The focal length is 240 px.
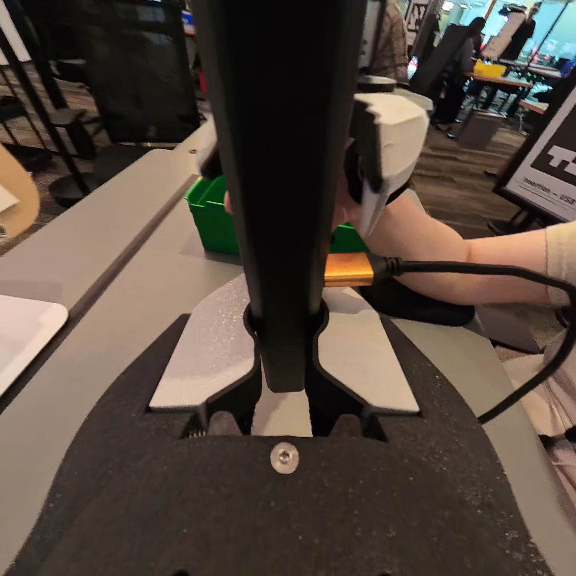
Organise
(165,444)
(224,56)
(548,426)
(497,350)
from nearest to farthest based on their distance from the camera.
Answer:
(224,56)
(165,444)
(548,426)
(497,350)

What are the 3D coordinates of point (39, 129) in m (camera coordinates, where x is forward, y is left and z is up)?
(2.378, 2.442, 1.560)

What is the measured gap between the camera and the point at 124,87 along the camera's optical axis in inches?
46.06

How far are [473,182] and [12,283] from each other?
349.8 centimetres

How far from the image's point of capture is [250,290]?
74 millimetres

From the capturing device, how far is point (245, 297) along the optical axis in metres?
0.104

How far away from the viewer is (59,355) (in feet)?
0.927

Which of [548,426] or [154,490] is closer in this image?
[154,490]

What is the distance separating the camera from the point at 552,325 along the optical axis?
54.69 inches

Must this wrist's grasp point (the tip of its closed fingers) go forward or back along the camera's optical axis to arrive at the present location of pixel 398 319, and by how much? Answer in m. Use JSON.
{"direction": "forward", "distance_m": 0.237}

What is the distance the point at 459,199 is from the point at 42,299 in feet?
9.606

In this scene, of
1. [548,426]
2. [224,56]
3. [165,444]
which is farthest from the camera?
[548,426]

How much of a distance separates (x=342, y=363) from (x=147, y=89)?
167.1 centimetres

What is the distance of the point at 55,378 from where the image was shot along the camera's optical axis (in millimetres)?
266

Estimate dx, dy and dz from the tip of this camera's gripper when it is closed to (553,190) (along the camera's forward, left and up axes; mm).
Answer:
(459, -663, 235)

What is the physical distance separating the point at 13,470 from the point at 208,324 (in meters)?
0.287

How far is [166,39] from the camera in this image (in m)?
1.130

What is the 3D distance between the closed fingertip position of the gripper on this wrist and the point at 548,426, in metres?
0.405

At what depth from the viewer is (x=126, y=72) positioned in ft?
3.753

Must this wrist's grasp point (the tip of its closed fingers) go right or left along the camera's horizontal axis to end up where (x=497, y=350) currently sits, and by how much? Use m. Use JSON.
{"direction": "right", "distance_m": 0.457}

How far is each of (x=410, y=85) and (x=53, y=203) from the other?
8.900ft

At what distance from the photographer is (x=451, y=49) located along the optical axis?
1537 millimetres

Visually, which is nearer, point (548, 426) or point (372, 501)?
point (372, 501)

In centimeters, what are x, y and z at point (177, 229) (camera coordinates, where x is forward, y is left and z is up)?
(46.1, 21.1, 11.1)

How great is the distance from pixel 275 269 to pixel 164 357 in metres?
0.046

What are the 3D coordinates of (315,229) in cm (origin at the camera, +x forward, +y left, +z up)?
(5.2, -0.6, 1.3)

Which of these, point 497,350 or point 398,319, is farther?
point 497,350
